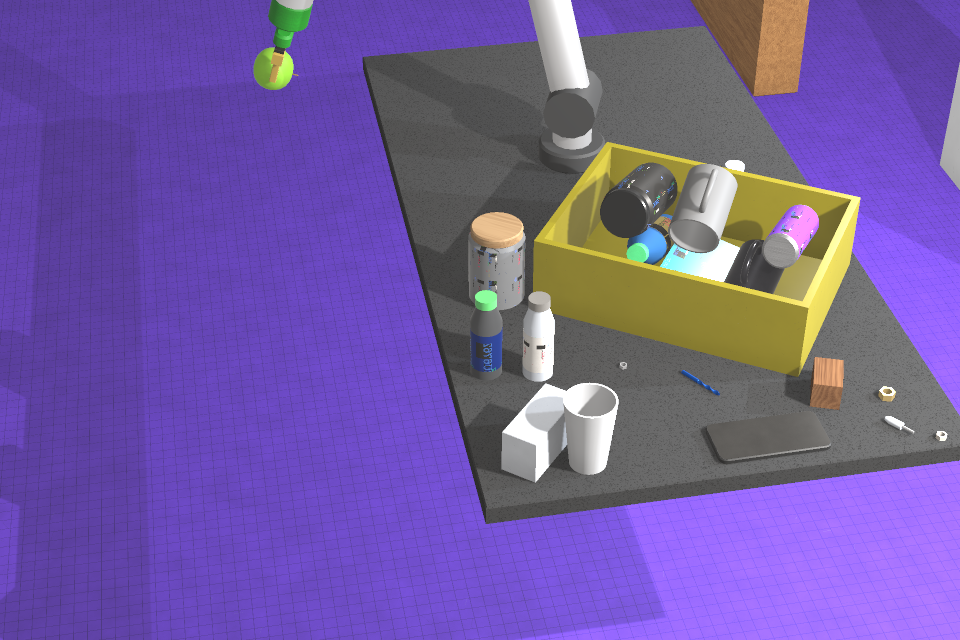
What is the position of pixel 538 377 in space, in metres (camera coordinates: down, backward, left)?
(0.080, -2.231, -0.081)

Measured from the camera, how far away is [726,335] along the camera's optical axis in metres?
2.252

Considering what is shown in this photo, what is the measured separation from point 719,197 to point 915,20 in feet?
8.214

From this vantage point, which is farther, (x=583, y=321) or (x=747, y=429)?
(x=583, y=321)

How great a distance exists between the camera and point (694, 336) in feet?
7.468

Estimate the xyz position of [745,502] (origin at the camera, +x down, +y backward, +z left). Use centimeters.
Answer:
(34.2, -301.7, -49.8)

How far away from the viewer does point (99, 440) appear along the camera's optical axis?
124.57 inches

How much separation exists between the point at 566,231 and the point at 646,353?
0.777 feet

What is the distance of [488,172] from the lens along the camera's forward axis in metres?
2.673

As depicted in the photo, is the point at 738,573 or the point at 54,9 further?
the point at 54,9

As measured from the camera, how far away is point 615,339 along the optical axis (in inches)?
90.97

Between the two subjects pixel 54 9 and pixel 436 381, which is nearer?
pixel 436 381

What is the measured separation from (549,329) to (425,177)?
1.859 ft

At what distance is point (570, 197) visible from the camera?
7.840 ft

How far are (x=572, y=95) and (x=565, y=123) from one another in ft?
0.176

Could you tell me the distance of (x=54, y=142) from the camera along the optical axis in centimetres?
407.4

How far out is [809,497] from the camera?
3.027 metres
